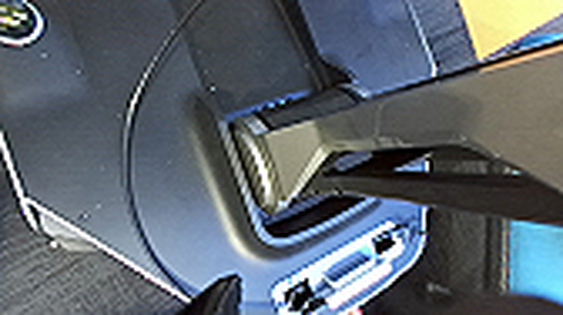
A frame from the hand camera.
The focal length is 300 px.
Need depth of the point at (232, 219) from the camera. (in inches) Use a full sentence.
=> Along the camera's viewing axis, the point at (232, 219) is 15.4 inches out.
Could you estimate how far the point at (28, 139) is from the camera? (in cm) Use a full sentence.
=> The z-distance from the camera to the point at (28, 139) is 32.9 centimeters.
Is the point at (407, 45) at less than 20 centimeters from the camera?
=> No.
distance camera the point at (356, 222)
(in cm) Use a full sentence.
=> The camera is separated from the point at (356, 222) by 45.6 centimeters.
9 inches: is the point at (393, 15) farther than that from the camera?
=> Yes.
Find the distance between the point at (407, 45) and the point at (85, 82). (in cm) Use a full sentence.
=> distance from the point at (407, 45) to the point at (85, 82) is roughly 50.1 centimeters
